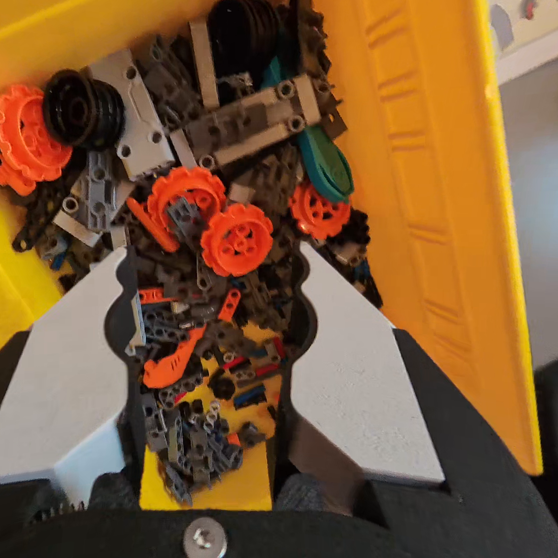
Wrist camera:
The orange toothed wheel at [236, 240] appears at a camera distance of 19.2 cm.
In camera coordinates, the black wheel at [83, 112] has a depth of 15.6 cm.
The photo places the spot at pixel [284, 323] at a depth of 25.4 cm.
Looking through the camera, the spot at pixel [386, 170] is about 20.6 cm away.
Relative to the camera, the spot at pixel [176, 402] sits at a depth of 24.8 cm.
